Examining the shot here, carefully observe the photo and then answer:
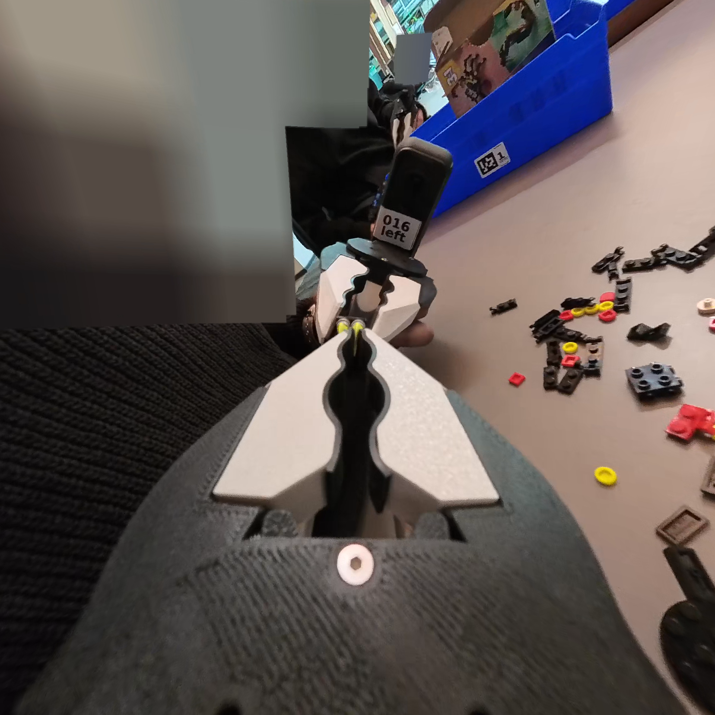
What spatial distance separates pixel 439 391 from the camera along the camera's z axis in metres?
0.094

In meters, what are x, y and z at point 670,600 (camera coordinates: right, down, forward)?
(0.117, 0.091, 0.112)

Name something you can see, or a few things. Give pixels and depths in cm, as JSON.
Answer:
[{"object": "printed cardboard box", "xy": [491, 58], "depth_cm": 42.8}, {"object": "blue bin", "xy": [542, 116], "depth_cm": 37.8}]

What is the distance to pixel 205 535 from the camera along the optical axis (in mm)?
57

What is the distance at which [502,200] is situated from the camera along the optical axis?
1.308 feet

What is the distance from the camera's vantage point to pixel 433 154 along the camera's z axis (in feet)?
0.717

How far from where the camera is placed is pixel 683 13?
0.407 metres

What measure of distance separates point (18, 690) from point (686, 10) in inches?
34.34

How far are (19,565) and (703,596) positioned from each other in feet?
0.804

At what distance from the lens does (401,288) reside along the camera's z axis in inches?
8.42

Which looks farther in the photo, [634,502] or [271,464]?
[634,502]

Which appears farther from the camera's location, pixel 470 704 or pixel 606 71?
pixel 606 71

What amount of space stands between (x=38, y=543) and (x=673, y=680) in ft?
0.764

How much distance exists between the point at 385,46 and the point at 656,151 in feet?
19.994

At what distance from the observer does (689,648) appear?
0.101m

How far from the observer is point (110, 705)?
3.7 cm

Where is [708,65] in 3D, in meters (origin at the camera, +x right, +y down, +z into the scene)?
(0.351, -0.292, 0.300)

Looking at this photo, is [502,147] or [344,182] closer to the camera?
[502,147]
